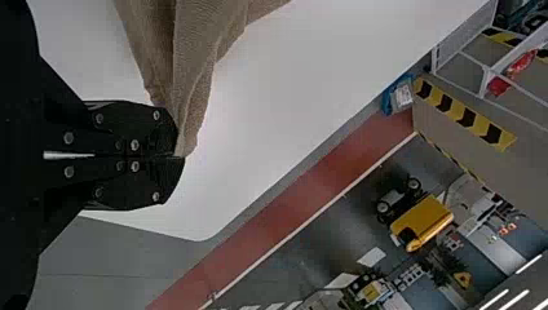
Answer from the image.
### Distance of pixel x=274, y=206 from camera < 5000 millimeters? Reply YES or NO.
YES

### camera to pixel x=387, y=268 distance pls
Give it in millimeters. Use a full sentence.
In this image, the depth of pixel x=387, y=268 is roughly 9023 millimeters.

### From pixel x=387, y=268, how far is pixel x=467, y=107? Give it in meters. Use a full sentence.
A straight line from pixel x=387, y=268 to pixel x=467, y=107 would be 8.415 meters long.

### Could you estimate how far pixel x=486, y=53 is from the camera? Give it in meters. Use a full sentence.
Pixel x=486, y=53 lies at roughly 2.044 meters from the camera.

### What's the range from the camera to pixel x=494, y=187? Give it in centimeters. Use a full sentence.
Along the camera's viewing axis, pixel x=494, y=187 is 230.4 centimeters out.

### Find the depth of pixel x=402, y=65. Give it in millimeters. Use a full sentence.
Pixel x=402, y=65 has a depth from the camera of 570 millimeters.

